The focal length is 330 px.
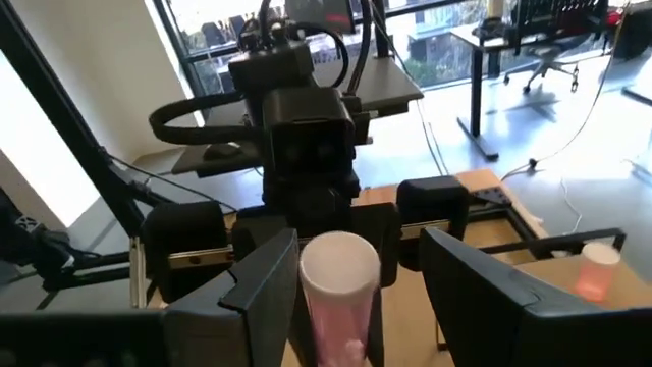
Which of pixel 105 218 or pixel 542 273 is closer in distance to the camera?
pixel 542 273

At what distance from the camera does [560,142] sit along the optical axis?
2309 mm

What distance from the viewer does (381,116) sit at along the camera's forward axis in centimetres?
96.5

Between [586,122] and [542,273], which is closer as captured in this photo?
[542,273]

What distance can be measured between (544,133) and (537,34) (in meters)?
0.874

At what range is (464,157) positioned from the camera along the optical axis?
2.407 meters

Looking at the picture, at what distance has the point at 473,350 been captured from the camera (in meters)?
0.075

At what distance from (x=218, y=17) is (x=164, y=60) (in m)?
0.643

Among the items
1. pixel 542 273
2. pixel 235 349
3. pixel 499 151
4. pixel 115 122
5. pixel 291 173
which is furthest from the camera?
pixel 115 122

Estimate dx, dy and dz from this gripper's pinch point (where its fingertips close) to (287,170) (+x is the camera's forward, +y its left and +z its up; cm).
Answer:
(6.4, 3.4, 2.5)

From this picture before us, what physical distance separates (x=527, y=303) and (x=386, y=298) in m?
0.518

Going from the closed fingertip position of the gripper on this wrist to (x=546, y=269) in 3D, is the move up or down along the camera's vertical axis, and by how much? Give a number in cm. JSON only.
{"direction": "down", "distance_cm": 7.6}

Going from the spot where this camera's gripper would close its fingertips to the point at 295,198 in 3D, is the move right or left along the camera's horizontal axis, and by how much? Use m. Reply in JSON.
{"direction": "left", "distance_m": 0.030}

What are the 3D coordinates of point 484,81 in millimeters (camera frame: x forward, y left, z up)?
(3483, -1604, 1092)

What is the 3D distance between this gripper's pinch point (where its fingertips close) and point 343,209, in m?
0.065

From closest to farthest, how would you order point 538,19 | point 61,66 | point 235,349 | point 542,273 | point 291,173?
point 235,349, point 291,173, point 542,273, point 538,19, point 61,66

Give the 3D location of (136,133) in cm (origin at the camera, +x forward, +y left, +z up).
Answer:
(327.9, 197.2, 51.1)

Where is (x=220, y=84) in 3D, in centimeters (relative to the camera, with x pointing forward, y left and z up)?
(345.2, 118.0, 104.8)

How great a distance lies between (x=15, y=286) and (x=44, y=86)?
230.0 centimetres

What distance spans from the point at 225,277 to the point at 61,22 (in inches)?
147.07

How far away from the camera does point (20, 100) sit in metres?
2.367

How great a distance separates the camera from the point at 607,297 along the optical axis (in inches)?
12.63

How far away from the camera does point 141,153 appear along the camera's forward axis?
3.390m

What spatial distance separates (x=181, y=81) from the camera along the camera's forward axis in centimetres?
317.7

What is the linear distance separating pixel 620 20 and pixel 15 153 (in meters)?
3.922

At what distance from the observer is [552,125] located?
250.2 centimetres

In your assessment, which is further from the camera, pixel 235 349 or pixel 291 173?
pixel 291 173
